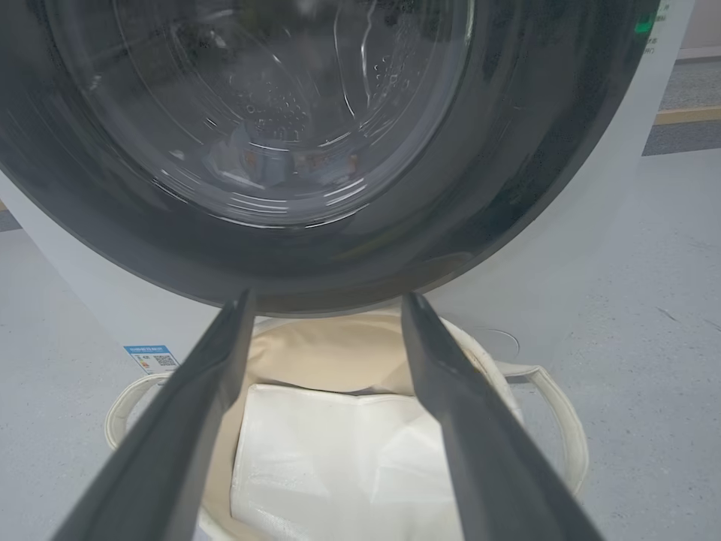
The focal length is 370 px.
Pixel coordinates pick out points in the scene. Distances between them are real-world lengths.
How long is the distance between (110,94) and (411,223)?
0.914 feet

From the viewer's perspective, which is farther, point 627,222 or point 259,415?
point 627,222

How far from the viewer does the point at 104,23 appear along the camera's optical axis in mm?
269

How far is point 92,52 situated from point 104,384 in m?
0.593

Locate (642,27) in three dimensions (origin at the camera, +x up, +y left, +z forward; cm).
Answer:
(13.4, -15.6, 19.9)

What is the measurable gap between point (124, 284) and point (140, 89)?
8.66 inches

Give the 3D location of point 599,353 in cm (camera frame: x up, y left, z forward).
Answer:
(-12.8, -36.6, 58.0)

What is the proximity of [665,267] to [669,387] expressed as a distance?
273 mm

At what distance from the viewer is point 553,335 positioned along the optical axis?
0.468 meters

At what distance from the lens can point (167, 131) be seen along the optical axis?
340 mm

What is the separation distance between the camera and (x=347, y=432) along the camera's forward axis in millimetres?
446

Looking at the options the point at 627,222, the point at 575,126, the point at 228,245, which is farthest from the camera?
the point at 627,222

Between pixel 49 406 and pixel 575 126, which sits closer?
pixel 575 126

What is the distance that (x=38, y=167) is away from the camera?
0.921 ft

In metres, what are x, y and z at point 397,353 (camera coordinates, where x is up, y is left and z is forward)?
(-0.098, -0.043, 0.436)

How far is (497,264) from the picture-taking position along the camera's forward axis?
0.384m

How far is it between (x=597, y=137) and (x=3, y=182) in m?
0.509

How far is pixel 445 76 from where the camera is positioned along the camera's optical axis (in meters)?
0.272

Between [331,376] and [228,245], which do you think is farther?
[331,376]

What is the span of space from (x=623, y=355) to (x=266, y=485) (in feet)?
1.775

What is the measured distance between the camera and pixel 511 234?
297 millimetres

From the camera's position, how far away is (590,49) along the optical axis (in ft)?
0.692

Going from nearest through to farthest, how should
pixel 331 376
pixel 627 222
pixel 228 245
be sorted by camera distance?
pixel 228 245 → pixel 331 376 → pixel 627 222
